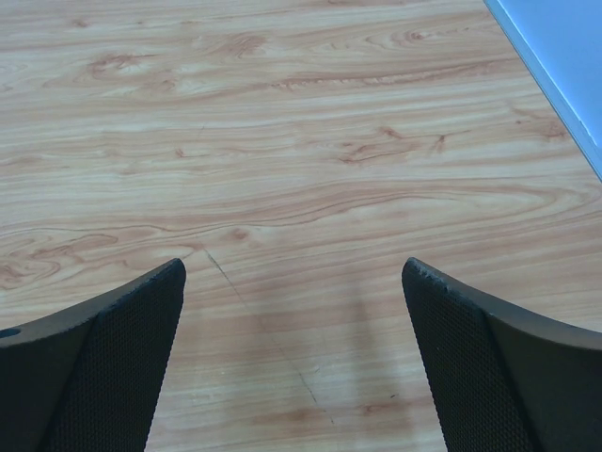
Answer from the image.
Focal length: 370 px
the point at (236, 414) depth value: 189 millimetres.
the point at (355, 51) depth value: 326 millimetres.
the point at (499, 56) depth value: 325 millimetres.
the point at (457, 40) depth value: 335 millimetres.
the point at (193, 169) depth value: 263 millimetres.
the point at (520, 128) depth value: 284 millimetres.
